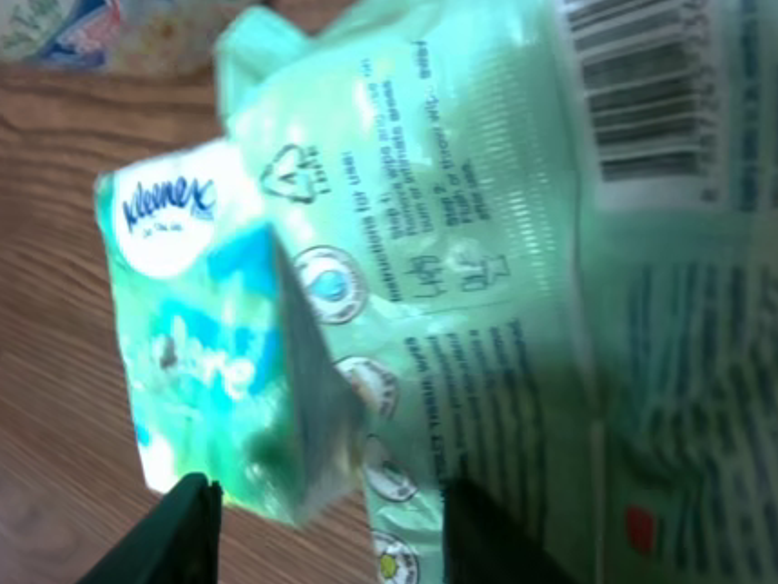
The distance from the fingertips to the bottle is 0.093 meters.
